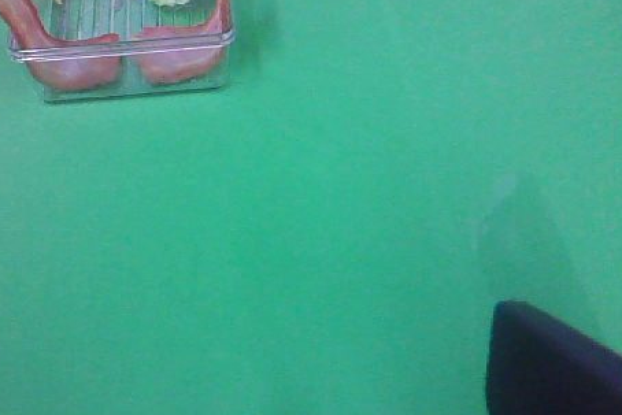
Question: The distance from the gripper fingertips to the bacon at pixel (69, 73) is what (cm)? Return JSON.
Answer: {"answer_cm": 33}

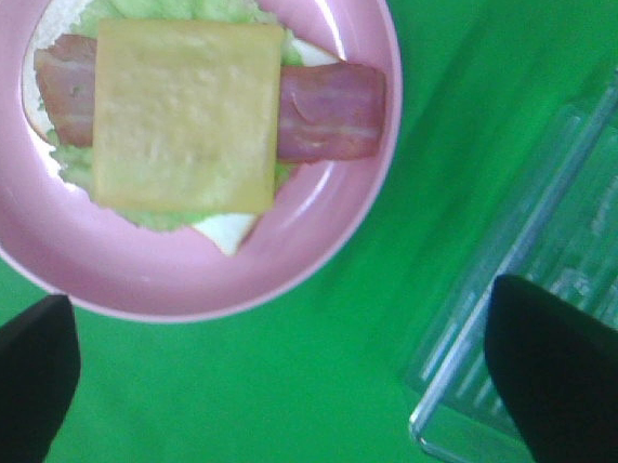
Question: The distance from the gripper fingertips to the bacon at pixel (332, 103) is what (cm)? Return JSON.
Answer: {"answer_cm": 15}

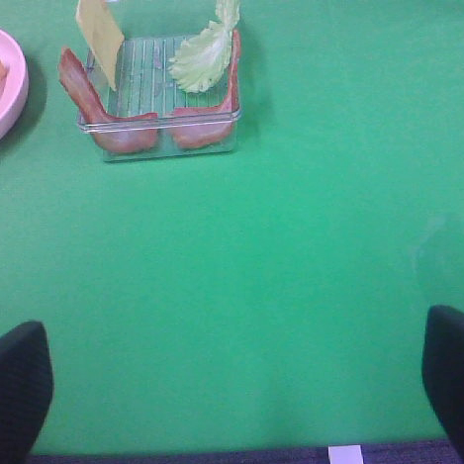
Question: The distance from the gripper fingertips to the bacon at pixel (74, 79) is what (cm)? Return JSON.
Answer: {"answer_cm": 33}

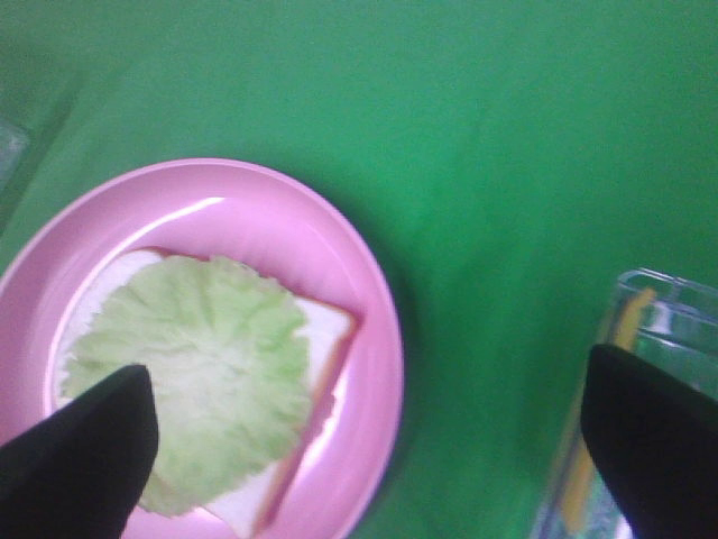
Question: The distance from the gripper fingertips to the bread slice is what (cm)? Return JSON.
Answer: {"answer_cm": 16}

